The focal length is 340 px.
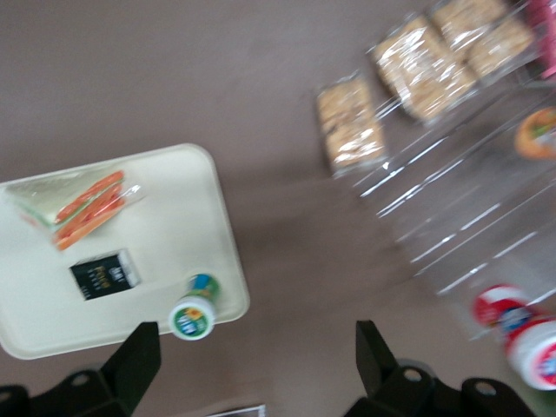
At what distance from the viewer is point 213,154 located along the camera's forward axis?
44.0 centimetres

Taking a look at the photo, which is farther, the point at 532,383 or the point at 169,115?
the point at 169,115

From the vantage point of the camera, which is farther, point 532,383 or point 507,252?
point 507,252

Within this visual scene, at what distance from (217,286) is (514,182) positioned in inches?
17.52

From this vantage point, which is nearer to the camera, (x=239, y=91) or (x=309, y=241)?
(x=239, y=91)

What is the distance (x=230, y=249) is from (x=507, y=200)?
0.40 meters

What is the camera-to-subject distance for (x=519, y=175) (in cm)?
46.1

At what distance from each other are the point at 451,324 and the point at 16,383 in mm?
701

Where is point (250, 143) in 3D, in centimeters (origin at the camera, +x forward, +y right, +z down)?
(43.8, -4.1, -8.5)

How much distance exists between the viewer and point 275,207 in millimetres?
464

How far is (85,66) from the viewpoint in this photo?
40.6cm

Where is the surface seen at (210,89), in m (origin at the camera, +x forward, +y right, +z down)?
(0.418, -0.089, -0.149)

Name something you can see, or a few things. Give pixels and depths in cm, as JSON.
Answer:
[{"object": "tray", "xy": [174, 226], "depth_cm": 46.6}]

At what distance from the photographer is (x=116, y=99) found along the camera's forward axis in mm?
418

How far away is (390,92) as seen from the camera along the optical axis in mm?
424

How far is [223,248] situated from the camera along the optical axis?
0.48 m

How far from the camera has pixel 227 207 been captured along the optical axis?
46.2 centimetres

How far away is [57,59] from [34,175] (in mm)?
154
